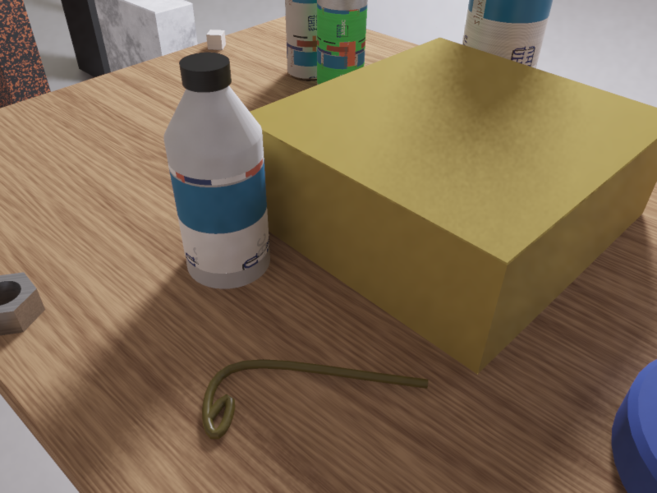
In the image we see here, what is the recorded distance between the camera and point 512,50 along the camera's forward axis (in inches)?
24.80

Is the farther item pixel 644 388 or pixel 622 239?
pixel 622 239

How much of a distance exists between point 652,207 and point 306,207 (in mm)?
314

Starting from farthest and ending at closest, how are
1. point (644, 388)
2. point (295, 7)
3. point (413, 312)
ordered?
point (295, 7)
point (413, 312)
point (644, 388)

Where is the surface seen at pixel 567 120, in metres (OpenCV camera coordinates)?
(0.180, -0.095, 0.439)

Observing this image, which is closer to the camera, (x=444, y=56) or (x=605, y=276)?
(x=605, y=276)

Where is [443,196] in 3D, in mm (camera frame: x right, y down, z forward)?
(71, -30, 357)

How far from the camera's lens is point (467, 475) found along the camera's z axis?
0.315 meters

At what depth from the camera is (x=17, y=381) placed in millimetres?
358

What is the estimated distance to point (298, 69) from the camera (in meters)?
0.701

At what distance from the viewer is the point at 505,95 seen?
0.471m

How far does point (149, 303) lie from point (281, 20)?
0.612 metres

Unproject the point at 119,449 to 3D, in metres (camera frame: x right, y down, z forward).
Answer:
(-0.116, 0.113, 0.324)

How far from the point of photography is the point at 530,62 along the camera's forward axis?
0.646 metres

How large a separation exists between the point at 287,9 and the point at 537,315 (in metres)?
0.457

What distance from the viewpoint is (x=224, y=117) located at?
1.167ft

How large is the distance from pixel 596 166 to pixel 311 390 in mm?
238

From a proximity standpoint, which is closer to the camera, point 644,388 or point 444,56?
point 644,388

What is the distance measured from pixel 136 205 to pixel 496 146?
0.990ft

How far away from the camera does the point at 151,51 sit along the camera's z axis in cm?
188.9

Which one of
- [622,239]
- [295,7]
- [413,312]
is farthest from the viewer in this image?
[295,7]

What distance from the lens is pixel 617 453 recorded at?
0.315m

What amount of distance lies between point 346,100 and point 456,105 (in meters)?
0.086
